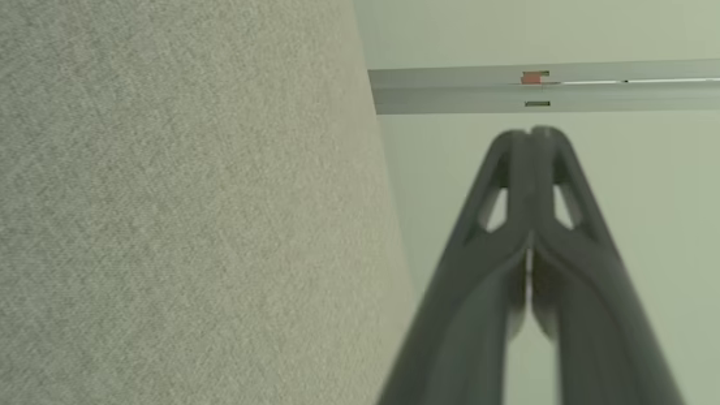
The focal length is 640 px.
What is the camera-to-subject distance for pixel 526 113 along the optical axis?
82.3 centimetres

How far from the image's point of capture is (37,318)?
0.214 metres

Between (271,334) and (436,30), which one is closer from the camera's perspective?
(271,334)

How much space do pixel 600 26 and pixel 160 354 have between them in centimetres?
64.3

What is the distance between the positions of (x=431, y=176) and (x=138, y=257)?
0.712m

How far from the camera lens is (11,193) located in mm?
200

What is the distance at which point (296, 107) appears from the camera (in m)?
0.355

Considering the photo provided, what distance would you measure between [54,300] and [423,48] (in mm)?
653

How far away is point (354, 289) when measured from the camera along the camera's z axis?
1.480ft

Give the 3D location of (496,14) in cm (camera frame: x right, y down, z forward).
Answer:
(16.6, -23.1, 75.1)

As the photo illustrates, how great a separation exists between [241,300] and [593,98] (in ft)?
2.027

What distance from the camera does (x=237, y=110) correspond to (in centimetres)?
30.0

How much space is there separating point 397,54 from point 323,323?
502 millimetres

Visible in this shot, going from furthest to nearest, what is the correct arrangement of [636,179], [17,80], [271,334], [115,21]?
1. [636,179]
2. [271,334]
3. [115,21]
4. [17,80]

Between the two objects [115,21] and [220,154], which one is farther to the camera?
[220,154]

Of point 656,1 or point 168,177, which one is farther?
point 656,1

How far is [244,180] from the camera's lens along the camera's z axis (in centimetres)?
30.9

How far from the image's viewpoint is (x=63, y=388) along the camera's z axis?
0.737ft

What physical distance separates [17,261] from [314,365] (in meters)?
0.215

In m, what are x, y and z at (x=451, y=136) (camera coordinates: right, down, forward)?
(0.127, -0.092, 0.886)

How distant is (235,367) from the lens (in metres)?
0.313

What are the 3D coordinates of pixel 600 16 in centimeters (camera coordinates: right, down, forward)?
(28.9, -22.5, 71.3)

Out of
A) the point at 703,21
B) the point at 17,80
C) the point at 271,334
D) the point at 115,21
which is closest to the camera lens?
the point at 17,80
